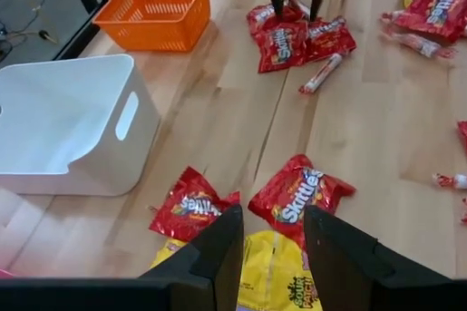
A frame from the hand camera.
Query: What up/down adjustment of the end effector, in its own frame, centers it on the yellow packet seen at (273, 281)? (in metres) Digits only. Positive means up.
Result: -0.109
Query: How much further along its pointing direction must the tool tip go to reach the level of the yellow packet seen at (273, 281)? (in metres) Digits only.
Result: 0.090
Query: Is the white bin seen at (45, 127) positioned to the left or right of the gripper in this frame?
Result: left
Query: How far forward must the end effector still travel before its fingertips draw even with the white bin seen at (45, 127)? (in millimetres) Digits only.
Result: 284
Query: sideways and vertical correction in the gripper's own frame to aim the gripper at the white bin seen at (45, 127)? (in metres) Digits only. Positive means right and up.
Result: -0.279, -0.029
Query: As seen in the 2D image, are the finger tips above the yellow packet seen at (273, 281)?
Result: yes
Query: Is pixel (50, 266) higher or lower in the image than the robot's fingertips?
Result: lower
